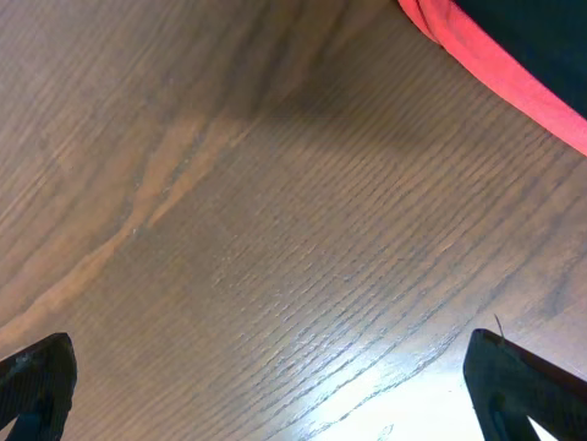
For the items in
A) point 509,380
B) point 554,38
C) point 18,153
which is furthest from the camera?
point 18,153

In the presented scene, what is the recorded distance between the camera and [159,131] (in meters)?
0.249

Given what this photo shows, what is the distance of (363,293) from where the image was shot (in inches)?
8.95

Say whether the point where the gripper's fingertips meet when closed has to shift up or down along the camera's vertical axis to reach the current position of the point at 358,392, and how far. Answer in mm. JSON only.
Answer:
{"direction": "down", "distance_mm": 64}

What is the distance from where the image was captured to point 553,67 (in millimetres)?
196

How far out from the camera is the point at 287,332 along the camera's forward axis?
23.7 cm

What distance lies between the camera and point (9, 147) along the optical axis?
275 mm

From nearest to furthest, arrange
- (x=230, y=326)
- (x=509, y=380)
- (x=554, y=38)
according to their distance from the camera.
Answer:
(x=509, y=380)
(x=554, y=38)
(x=230, y=326)

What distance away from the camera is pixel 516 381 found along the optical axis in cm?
7.7

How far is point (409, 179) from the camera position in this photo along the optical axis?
0.220 metres

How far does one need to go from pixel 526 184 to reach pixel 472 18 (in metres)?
0.087

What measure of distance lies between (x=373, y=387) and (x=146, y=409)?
0.151 metres

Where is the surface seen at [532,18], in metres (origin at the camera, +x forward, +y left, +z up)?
(0.199, -0.116, 0.098)

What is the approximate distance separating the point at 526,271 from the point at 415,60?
0.124 meters

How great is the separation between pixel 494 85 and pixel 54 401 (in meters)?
0.220

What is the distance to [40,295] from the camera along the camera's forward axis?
10.78 inches

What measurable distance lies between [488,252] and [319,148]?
105mm

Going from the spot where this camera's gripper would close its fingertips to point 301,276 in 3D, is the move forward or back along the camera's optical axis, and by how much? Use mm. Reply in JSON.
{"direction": "forward", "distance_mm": 139}

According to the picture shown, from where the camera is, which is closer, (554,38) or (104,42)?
(554,38)

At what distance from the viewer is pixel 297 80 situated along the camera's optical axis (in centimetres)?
23.0

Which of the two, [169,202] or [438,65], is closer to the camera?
[438,65]

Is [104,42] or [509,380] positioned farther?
[104,42]

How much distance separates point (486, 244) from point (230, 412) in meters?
0.180

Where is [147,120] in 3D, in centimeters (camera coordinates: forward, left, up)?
(25.1, 9.5, 6.5)

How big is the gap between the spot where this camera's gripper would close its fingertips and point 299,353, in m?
0.149

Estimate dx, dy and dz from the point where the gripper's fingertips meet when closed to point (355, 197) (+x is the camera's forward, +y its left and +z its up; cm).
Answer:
(13.1, -4.1, 4.7)

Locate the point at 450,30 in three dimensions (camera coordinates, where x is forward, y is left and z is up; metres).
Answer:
(0.201, -0.078, 0.094)
